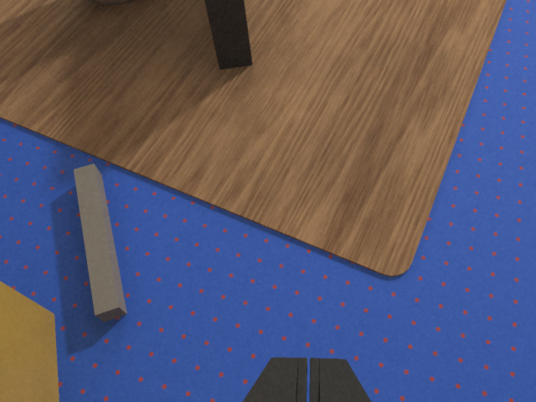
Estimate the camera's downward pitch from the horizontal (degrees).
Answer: ~60 degrees
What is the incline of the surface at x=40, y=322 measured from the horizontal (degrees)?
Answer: ~90 degrees
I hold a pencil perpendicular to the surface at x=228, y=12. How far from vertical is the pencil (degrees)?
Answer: ~90 degrees
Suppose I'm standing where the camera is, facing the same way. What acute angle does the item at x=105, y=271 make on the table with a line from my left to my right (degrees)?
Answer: ~72 degrees
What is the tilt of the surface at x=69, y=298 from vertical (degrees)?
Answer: ~90 degrees
